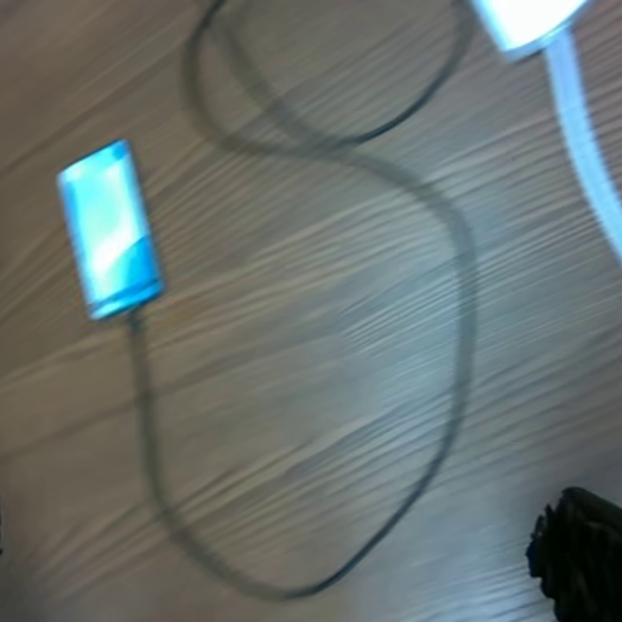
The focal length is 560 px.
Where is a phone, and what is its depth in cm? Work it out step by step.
Location: (99, 184)
Edges: (90, 153), (128, 308)
Span in pixels = sqrt((128 - 90)^2 + (308 - 153)^2) = 160 px
True span ≈ 15.8 cm
Depth = focal length * true span / span in pixels = 560 * 15.8 / 160 = 55.3 cm
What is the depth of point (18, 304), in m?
0.582
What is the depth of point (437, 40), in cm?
44.5
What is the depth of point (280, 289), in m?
0.483
